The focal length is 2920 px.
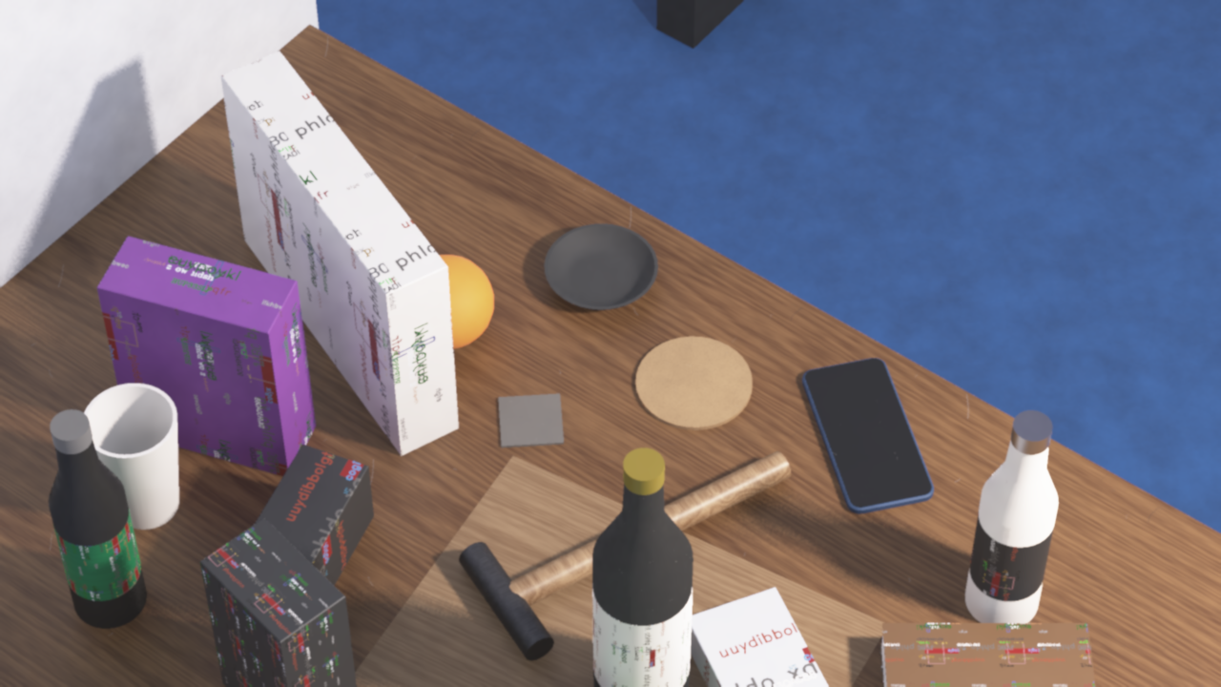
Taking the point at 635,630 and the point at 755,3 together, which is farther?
the point at 755,3

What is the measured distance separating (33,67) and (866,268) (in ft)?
4.43

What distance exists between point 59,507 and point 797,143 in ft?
5.34

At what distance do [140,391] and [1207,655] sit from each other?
2.932ft

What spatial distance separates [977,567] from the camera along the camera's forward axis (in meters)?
2.34

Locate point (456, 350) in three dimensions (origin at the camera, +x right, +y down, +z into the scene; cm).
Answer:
(-13.5, 0.6, 256.4)

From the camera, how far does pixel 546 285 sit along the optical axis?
261.1 centimetres

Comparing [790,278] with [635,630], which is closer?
[635,630]

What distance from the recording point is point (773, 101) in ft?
12.31

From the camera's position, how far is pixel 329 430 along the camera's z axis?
2.51 meters

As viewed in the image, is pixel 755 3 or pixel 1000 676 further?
pixel 755 3

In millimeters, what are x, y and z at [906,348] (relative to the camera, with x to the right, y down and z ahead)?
(354, 6, 3489)

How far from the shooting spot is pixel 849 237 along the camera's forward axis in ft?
11.82

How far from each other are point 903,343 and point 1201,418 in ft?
1.18

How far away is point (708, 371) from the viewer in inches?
100.11

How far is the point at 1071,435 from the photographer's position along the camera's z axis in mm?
3406

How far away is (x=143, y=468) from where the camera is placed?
2364mm
